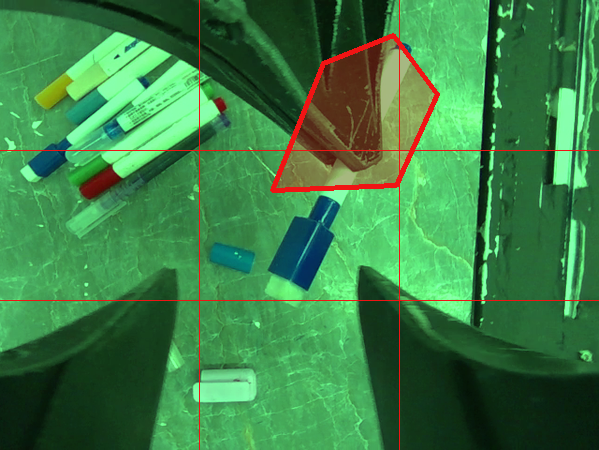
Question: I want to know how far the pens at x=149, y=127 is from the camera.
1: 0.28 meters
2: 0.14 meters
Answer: 1

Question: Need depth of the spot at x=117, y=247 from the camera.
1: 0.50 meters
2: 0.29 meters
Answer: 2

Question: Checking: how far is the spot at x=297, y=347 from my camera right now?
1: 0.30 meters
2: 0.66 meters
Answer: 1

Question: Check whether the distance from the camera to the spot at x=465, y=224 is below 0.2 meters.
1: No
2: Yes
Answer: 1

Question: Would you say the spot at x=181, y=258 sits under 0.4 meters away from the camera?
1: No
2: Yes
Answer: 2

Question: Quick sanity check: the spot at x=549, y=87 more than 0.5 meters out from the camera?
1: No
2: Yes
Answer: 1

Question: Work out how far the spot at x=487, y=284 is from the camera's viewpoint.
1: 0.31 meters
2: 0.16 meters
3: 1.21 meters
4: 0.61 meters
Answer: 1

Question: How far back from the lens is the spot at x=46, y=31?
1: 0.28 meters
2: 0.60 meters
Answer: 1

